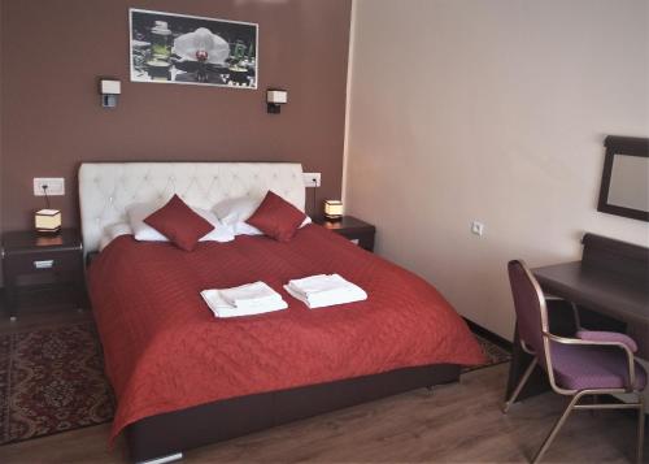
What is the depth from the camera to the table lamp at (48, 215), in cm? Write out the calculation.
Edge pixels: (47, 184), (46, 235)
True span across the line of sight ~ 35.8 cm
Apparent span = sqrt((47 - 46)**2 + (235 - 184)**2) = 51 px
Focal length ~ 540 px
Distance from the camera = focal length * true span / apparent span = 540 * 35.8 / 51 = 379.1 cm
